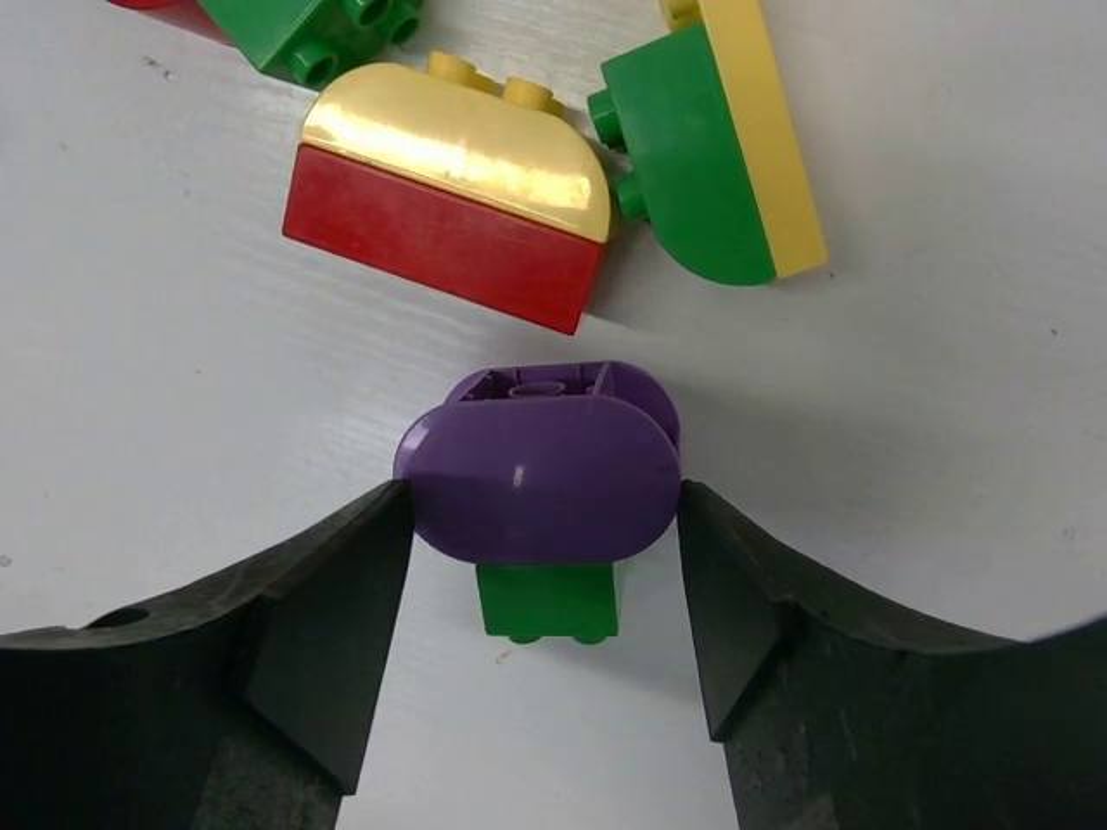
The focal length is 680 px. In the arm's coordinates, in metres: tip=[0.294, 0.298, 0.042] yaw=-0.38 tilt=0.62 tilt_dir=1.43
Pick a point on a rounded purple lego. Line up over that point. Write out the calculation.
Rounded purple lego: pixel (540, 483)
Spot straight below the gripper: (541, 497)
Error right in the image ≈ 0.002 m
Error up in the image ≈ 0.008 m
Image right, in the arm's axes = (cos(yaw), sin(yaw)) = (cos(-0.38), sin(-0.38)) = (0.929, -0.371)
Image up, in the arm's axes = (-sin(yaw), cos(yaw)) = (0.371, 0.929)
Move = error right × image right + error up × image up = 0.002 × (0.929, -0.371) + 0.008 × (0.371, 0.929) = (0.005, 0.007) m
New position = tip + move = (0.294, 0.298) + (0.005, 0.007) = (0.299, 0.305) m
Distance to move = √(0.005² + 0.007²) = 0.009 m
Lined up before the move (within 0.02 m)? 0.009 < 0.02, so yes
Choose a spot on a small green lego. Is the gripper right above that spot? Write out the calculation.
Small green lego: pixel (550, 602)
Spot straight below the gripper: (541, 497)
Error right in the image ≈ 0.001 m
Error up in the image ≈ -0.025 m
Image right, in the arm's axes = (cos(yaw), sin(yaw)) = (cos(-0.38), sin(-0.38)) = (0.929, -0.371)
Image up, in the arm's axes = (-sin(yaw), cos(yaw)) = (0.371, 0.929)
Move = error right × image right + error up × image up = 0.001 × (0.929, -0.371) + (-0.025) × (0.371, 0.929) = (-0.008, -0.024) m
New position = tip + move = (0.294, 0.298) + (-0.008, -0.024) = (0.286, 0.274) m
Distance to move = √((-0.008)² + (-0.024)²) = 0.025 m
Lined up (within 0.02 m)? 0.025 ≥ 0.02, so no
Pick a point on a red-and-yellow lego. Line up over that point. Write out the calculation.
Red-and-yellow lego: pixel (454, 208)
Spot straight below the gripper: (541, 497)
Error right in the image ≈ -0.015 m
Error up in the image ≈ 0.061 m
Image right, in the arm's axes = (cos(yaw), sin(yaw)) = (cos(-0.38), sin(-0.38)) = (0.929, -0.371)
Image up, in the arm's axes = (-sin(yaw), cos(yaw)) = (0.371, 0.929)
Move = error right × image right + error up × image up = -0.015 × (0.929, -0.371) + 0.061 × (0.371, 0.929) = (0.009, 0.062) m
New position = tip + move = (0.294, 0.298) + (0.009, 0.062) = (0.303, 0.360) m
Distance to move = √(0.009² + 0.062²) = 0.063 m
Lined up before the move (within 0.02 m)? 0.063 ≥ 0.02, so no
